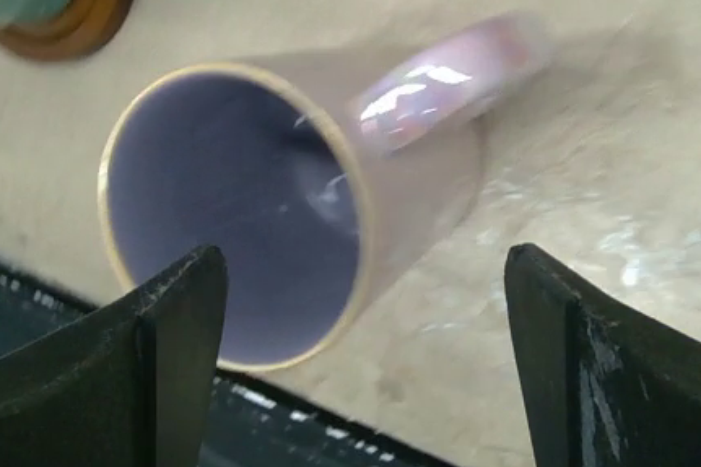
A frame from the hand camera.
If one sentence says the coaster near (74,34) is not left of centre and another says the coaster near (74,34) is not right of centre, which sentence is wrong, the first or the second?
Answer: the first
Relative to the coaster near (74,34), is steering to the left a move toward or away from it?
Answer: toward
